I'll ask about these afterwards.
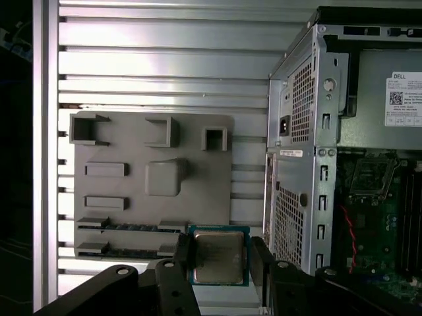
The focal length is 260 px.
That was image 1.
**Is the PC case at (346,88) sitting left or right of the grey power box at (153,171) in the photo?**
right

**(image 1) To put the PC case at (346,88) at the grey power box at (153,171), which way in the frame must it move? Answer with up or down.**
down

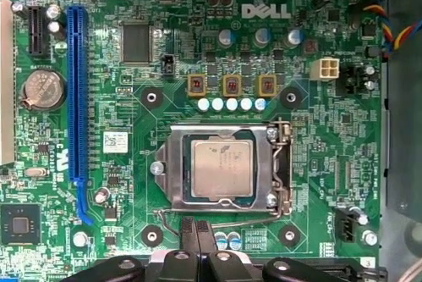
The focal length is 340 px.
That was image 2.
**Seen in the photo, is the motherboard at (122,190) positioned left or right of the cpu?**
left

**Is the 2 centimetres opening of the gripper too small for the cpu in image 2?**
yes

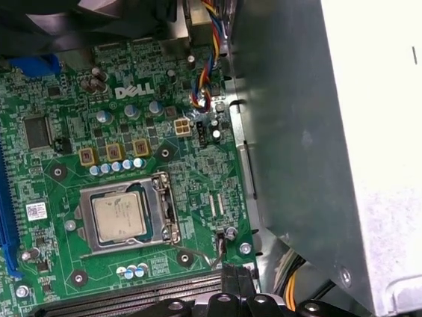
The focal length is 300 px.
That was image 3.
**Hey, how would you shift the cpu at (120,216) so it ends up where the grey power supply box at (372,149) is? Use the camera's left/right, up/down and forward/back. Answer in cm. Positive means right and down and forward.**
[+10.3, -3.0, -13.0]

